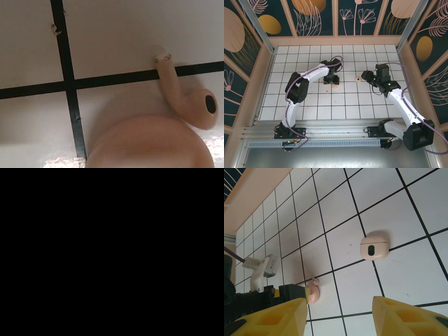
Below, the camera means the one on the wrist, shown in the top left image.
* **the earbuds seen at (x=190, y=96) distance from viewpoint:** 10.6 centimeters.
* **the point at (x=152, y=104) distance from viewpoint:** 10.9 centimeters.
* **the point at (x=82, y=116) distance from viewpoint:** 10.8 centimeters.
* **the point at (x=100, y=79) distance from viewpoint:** 10.4 centimeters.
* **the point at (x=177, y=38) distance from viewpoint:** 10.2 centimeters.
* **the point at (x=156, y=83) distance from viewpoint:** 10.6 centimeters.
